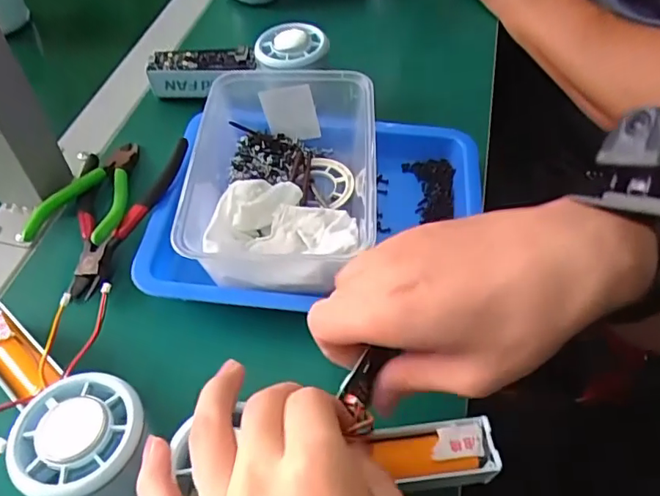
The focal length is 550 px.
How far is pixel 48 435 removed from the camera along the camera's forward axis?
0.243 meters

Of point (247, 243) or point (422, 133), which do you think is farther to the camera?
point (422, 133)

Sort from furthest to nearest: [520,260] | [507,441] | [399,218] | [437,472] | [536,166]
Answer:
[536,166] → [399,218] → [507,441] → [437,472] → [520,260]

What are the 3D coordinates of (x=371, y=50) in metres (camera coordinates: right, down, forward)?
(0.052, -0.248, 0.693)

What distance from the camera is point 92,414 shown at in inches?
9.78

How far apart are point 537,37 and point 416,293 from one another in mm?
407

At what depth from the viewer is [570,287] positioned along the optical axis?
22.1 centimetres

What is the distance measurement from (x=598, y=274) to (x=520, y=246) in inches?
1.27

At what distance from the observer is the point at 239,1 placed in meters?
0.587

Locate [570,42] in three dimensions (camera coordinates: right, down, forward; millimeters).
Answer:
(223, -190, 512)

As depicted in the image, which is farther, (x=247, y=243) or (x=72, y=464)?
(x=247, y=243)

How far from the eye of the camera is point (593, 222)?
24.3cm

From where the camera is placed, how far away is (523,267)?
0.227 m

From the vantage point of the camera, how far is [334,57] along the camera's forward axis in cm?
71.4

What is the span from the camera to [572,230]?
0.780 ft

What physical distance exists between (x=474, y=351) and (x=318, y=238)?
142 millimetres

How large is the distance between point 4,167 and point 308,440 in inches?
11.33

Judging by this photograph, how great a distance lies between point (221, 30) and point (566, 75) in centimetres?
37.4

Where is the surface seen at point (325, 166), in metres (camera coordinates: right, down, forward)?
(-0.003, -0.061, 0.415)

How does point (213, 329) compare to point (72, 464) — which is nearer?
point (72, 464)

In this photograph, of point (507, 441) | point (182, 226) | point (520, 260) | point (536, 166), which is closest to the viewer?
point (520, 260)

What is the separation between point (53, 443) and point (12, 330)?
0.093m

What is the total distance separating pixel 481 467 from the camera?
10.31 inches
